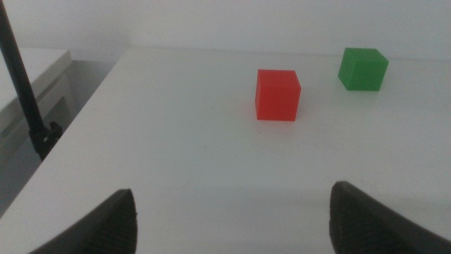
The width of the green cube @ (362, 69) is 7.1 centimetres.
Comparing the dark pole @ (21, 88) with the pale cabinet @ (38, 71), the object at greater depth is the pale cabinet.
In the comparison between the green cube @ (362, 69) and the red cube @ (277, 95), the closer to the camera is the red cube.
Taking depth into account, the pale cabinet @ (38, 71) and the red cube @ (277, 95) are 41.0 centimetres apart.
